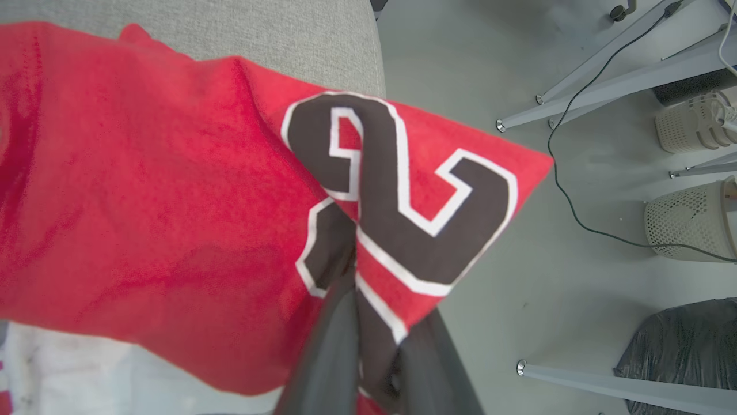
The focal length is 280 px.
Is point <599, 272> nearer the camera than point <216, 44>, or is it the reverse?

point <216, 44>

Not the pixel distance, the real one: how far is point <176, 21> from point <86, 20>?

roughly 4.5 cm

Which object has the greater depth, point <86, 20> or point <572, 305>?

point <572, 305>

What is the distance between the camera and point <200, 34>?

roughly 17.0 cm

What's the range from the camera to point <677, 230>?

roughly 97.9 cm

Compute the depth of point <176, 21> in camera coordinates.

roughly 16.5 cm

How far apart are point <677, 230> and point <216, 44> in real space, point to point?

roughly 149.2 cm

